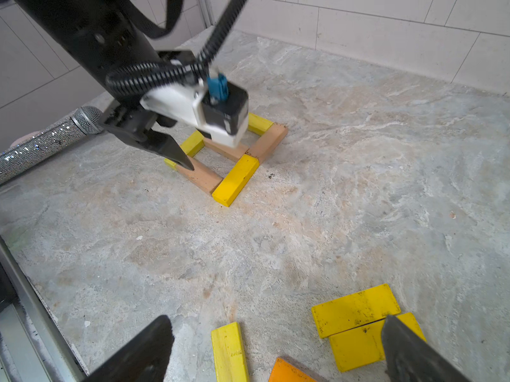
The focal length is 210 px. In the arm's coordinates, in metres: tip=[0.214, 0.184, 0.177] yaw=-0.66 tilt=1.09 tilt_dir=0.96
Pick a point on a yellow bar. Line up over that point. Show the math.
Yellow bar: pixel (232, 185)
Spot straight below the gripper: (287, 350)
Error right in the picture ≈ -0.081 m
Error up in the picture ≈ 0.203 m
Picture right, in the arm's axes = (cos(yaw), sin(yaw)) = (cos(-0.66), sin(-0.66)) = (0.790, -0.613)
Picture up, in the arm's axes = (-sin(yaw), cos(yaw)) = (0.613, 0.790)
Move = error right · picture right + error up · picture up = -0.081 · (0.790, -0.613) + 0.203 · (0.613, 0.790) = (0.060, 0.210) m
Target = tip + move = (0.214, 0.184) + (0.060, 0.210) = (0.274, 0.394) m
Distance to move = √(0.060² + 0.210²) = 0.218 m
Already lined up (within 0.02 m)? 0.218 ≥ 0.02, so no
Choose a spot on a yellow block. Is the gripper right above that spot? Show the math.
Yellow block: pixel (368, 305)
Spot straight below the gripper: (287, 350)
Error right in the picture ≈ 0.090 m
Error up in the picture ≈ 0.038 m
Picture right, in the arm's axes = (cos(yaw), sin(yaw)) = (cos(-0.66), sin(-0.66)) = (0.790, -0.613)
Picture up, in the arm's axes = (-sin(yaw), cos(yaw)) = (0.613, 0.790)
Move = error right · picture right + error up · picture up = 0.090 · (0.790, -0.613) + 0.038 · (0.613, 0.790) = (0.094, -0.025) m
Target = tip + move = (0.214, 0.184) + (0.094, -0.025) = (0.308, 0.159) m
Distance to move = √(0.094² + (-0.025)²) = 0.097 m
Lined up (within 0.02 m)? 0.097 ≥ 0.02, so no
